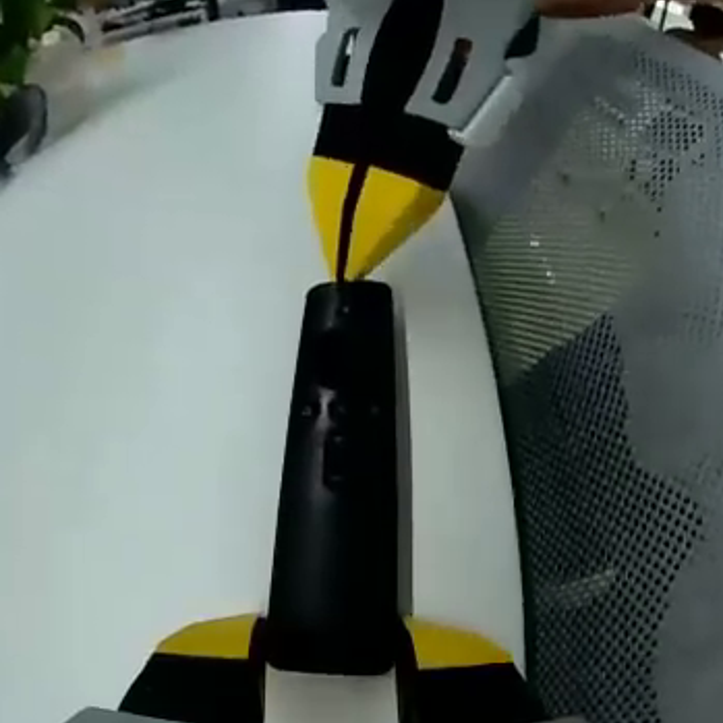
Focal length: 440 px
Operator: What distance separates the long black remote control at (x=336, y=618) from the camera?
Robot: It's roughly 107 mm from the lens.
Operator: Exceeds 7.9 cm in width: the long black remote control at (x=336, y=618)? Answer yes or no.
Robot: no
